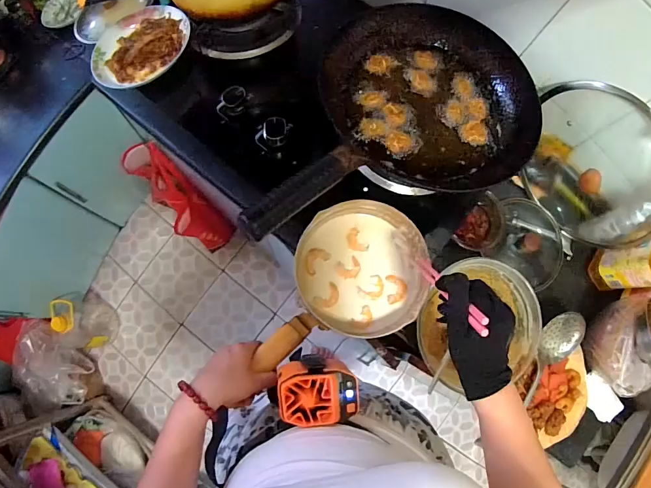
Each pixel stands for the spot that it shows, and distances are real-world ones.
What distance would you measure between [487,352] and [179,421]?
32.8 cm

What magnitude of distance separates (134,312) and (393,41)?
49.43 inches

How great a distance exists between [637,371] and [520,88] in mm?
550

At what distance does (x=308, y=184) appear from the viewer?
0.414 meters

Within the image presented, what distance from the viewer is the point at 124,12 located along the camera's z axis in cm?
73.4

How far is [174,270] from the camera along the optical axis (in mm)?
1403

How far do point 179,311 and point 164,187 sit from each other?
51.6 centimetres

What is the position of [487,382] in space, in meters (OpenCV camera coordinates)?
(0.169, 0.144, 0.380)

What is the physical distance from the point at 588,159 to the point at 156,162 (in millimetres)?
1027

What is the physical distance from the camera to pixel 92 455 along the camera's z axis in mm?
948

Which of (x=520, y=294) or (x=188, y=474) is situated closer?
(x=188, y=474)

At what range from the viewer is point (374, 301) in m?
0.565

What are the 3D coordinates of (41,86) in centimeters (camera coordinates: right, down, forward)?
(-76.3, -44.1, 81.9)

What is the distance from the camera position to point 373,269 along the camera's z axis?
57.7 centimetres

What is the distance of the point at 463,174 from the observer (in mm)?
537

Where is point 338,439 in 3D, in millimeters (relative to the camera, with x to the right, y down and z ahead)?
(10, 199, 377)

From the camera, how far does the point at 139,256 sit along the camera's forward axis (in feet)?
4.636

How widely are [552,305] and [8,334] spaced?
56.05 inches

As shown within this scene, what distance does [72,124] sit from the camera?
81.9 cm
